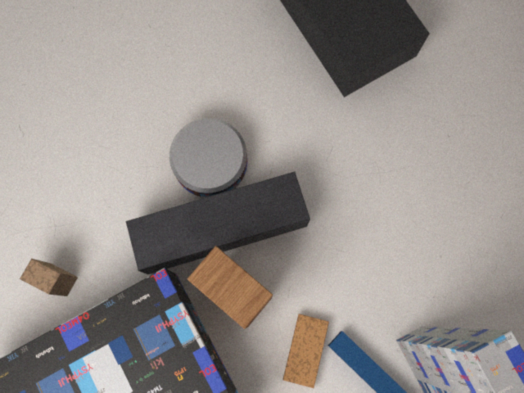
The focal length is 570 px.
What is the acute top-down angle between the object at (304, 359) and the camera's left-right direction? around 76°
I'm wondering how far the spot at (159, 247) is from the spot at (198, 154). around 0.11 metres
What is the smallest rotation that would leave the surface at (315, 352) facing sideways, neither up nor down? around 90°
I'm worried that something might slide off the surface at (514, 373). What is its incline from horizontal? around 0°
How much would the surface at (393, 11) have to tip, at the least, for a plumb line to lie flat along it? around 90°
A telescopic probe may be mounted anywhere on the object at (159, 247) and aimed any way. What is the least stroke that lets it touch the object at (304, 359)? around 0.09 metres
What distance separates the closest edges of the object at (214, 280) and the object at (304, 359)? around 0.03 metres
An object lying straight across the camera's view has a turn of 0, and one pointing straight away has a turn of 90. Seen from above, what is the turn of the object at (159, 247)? around 17°
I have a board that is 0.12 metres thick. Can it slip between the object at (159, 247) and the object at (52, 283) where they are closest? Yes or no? no
